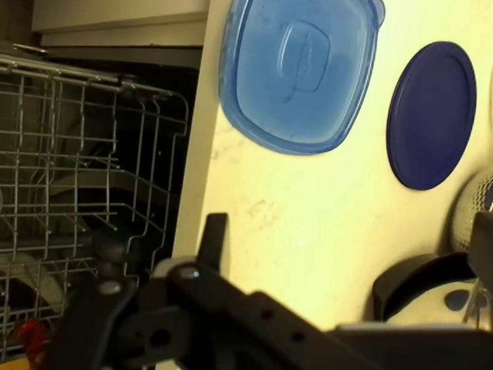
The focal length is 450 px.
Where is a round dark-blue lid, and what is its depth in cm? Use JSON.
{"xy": [432, 114], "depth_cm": 55.0}
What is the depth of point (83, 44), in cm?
75.6
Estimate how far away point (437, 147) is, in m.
0.571
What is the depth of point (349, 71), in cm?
43.9
